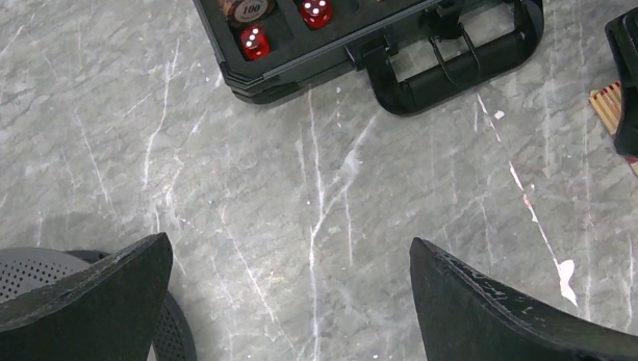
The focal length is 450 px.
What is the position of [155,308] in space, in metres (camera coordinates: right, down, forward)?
(-0.049, 0.038, 0.132)

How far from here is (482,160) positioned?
1.153 ft

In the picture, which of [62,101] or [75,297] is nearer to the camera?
[75,297]

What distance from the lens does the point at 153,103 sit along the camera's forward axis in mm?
381

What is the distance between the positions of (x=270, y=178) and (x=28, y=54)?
0.831 ft

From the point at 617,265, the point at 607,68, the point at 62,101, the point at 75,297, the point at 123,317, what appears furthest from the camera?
the point at 62,101

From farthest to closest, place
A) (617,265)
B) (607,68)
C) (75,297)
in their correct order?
(607,68)
(617,265)
(75,297)

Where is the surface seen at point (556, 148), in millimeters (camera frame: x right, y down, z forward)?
(182, -25, 349)

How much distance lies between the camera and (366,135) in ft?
1.188

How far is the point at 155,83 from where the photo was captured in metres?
0.385

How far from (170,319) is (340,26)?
0.256 metres

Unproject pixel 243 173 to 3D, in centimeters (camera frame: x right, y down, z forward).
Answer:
(-6.2, -0.6, 36.4)

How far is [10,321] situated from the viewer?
0.244 feet

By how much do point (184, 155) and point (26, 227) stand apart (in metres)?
0.149

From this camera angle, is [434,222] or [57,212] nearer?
[434,222]

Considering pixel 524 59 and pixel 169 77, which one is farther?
pixel 169 77

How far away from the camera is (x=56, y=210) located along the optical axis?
370mm

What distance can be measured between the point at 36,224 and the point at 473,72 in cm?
37.4

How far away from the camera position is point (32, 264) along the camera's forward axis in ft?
0.960

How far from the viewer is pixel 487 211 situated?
34.4cm

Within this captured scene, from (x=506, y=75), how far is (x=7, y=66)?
433 mm

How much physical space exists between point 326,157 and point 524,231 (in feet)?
0.525

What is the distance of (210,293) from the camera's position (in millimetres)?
348
